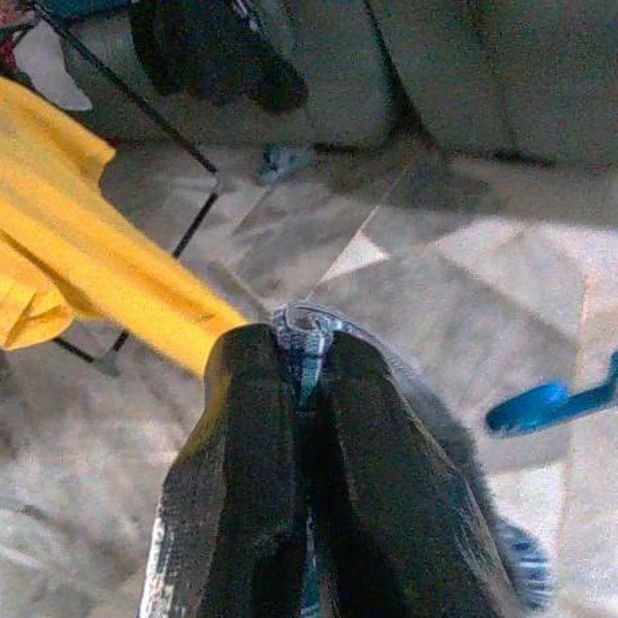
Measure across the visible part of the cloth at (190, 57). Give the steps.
Real size ≈ 20.0 cm
Endpoints: (139, 57), (281, 57)
Size in the image = 281 - 139 = 142 px
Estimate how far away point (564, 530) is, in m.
0.69
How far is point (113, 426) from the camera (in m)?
1.04
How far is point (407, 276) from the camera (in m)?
0.95
